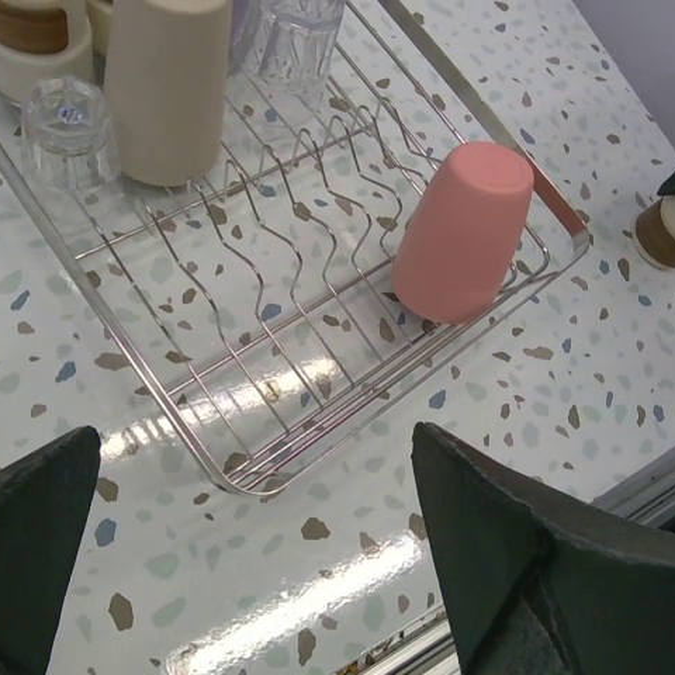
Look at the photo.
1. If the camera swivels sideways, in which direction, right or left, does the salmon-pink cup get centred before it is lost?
right
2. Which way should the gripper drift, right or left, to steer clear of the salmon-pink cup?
left
